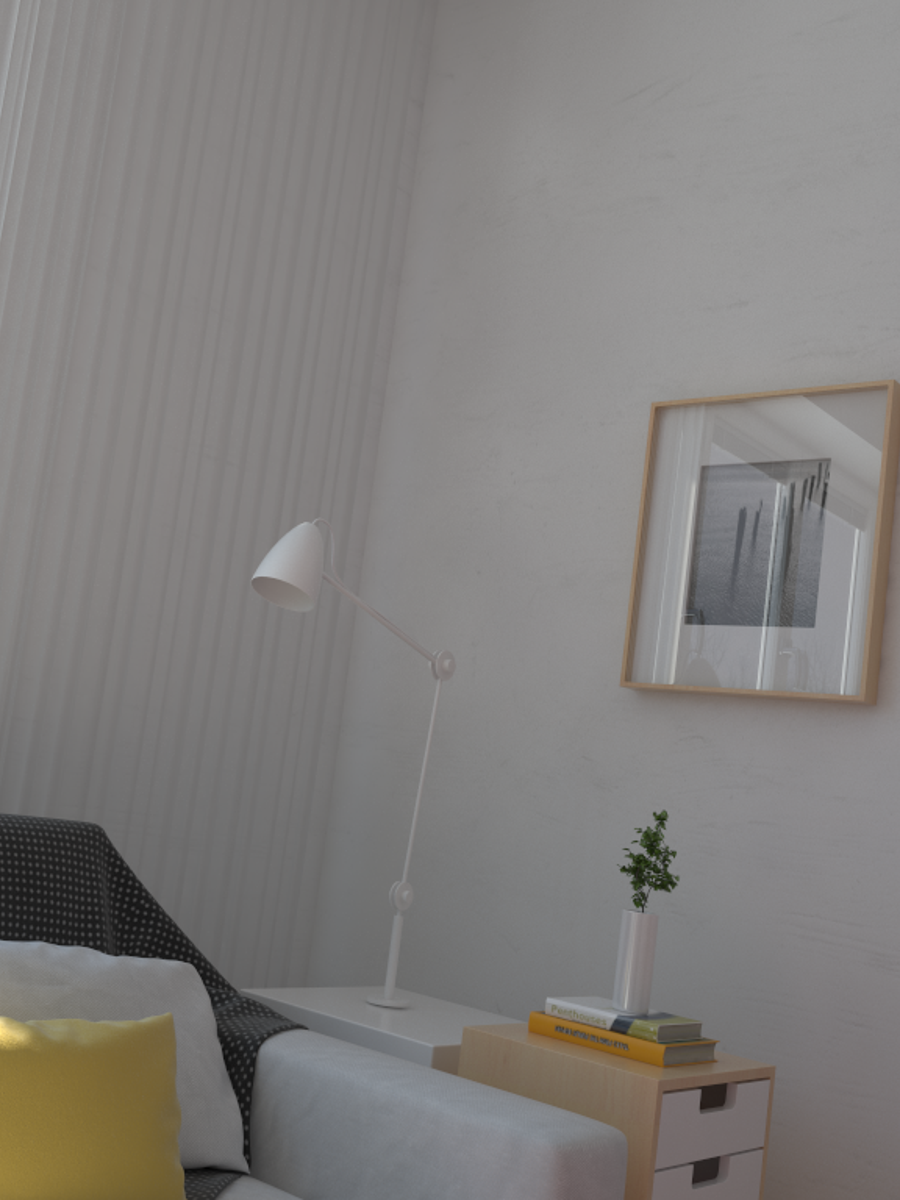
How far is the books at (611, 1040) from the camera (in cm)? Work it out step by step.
Endpoints: (529, 1027), (714, 1058)
True span ≈ 26.6 cm
Apparent span = √((714 - 529)² + (1058 - 1027)²) = 188 px
Focal length ≈ 1390 px
Distance from the camera = focal length · true span / apparent span = 1390 · 26.6 / 188 = 196.7 cm
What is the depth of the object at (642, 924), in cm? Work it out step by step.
Endpoints: (653, 812), (642, 1016)
True span ≈ 29.0 cm
Apparent span = √((653 - 642)² + (1016 - 812)²) = 204 px
Distance from the camera = focal length · true span / apparent span = 1390 · 29.0 / 204 = 197.6 cm
